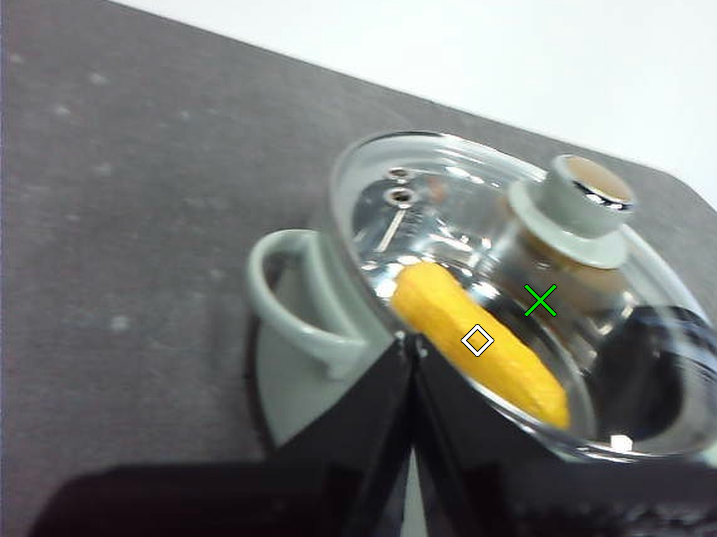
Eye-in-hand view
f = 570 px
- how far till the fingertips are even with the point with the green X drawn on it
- 23.2cm
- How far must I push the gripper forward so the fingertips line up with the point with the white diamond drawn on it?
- 16.8cm
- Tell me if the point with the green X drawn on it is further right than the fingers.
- Yep
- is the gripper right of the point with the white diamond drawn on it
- Nope
